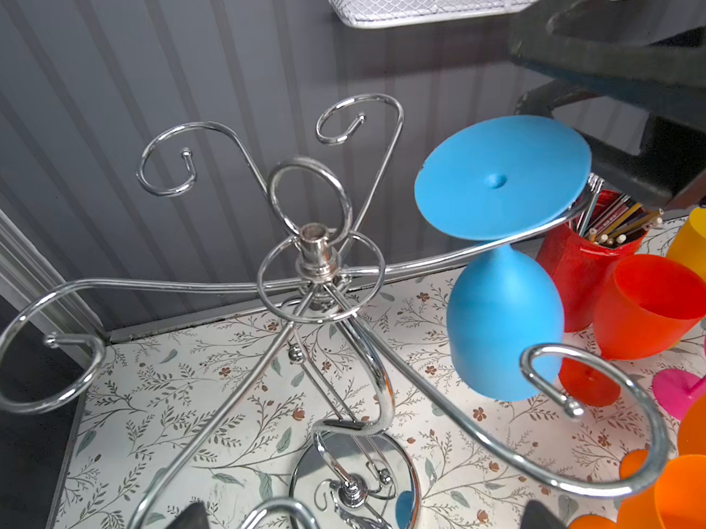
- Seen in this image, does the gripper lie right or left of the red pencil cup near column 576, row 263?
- left
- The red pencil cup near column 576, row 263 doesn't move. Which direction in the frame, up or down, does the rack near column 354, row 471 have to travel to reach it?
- up
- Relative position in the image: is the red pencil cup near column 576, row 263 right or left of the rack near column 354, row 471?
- right
